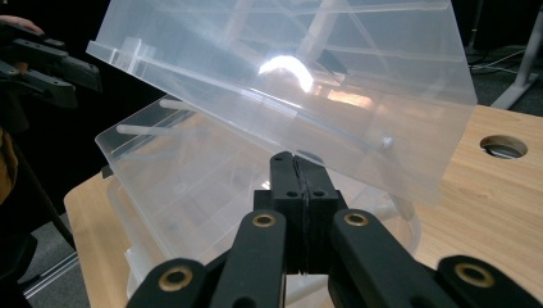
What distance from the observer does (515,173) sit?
0.335m

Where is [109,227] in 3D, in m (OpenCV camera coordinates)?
(-0.258, 0.118, 0.442)

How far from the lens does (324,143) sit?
10.0cm

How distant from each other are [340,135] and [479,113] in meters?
0.448

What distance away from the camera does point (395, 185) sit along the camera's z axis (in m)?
0.124

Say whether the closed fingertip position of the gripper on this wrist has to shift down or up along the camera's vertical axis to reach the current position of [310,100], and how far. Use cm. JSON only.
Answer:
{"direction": "up", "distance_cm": 2.7}

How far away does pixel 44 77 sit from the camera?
0.236 m

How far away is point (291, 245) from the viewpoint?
82 millimetres

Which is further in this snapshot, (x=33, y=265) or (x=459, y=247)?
(x=33, y=265)

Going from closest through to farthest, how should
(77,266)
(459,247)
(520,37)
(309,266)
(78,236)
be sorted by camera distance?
(309,266)
(459,247)
(78,236)
(77,266)
(520,37)

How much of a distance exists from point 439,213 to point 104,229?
482 millimetres

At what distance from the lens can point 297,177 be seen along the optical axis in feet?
0.309

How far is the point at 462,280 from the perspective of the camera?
0.053m

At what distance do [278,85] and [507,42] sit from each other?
2.215 metres

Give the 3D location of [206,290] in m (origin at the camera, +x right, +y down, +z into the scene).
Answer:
(-0.013, 0.028, 0.057)

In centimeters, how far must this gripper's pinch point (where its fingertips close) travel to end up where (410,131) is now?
6.6

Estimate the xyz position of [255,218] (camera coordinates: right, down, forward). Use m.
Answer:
(-0.004, 0.017, 0.073)

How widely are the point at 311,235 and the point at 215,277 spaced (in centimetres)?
3.1

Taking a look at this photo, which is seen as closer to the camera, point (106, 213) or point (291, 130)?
point (291, 130)

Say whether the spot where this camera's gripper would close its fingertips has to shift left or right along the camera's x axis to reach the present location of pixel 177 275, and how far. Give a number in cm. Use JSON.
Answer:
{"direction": "left", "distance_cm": 2.8}

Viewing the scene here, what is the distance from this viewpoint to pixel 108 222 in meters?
0.454

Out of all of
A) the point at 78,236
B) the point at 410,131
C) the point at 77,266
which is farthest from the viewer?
the point at 77,266

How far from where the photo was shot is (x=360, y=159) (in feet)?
0.338

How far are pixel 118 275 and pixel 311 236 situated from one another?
384 millimetres

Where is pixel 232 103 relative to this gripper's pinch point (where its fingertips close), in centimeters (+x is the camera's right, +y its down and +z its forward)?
(-2.7, -3.1, 2.1)

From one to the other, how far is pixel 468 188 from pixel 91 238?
54.0 cm

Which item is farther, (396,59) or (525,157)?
(525,157)
